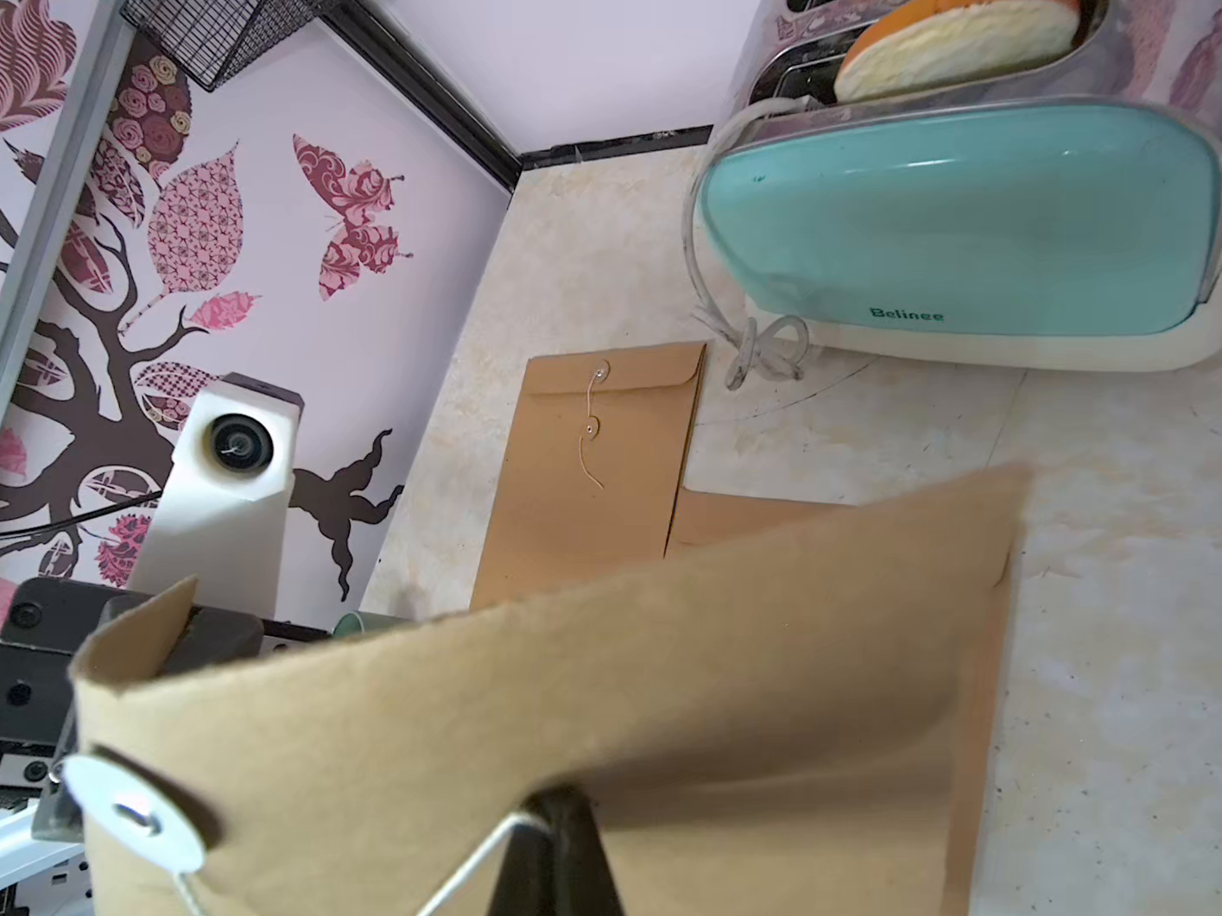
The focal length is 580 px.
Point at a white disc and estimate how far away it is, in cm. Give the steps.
Pixel: (110, 792)
Edges: (67, 757), (201, 867)
Size in pixels = sqrt((201 - 67)^2 + (867 - 757)^2) = 173 px
Actual size ≈ 2.7 cm
Distance = focal length * actual size / size in pixels = 580 * 2.7 / 173 = 9.1 cm
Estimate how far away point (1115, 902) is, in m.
0.295
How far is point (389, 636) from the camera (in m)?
0.073
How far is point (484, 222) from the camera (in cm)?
88.5
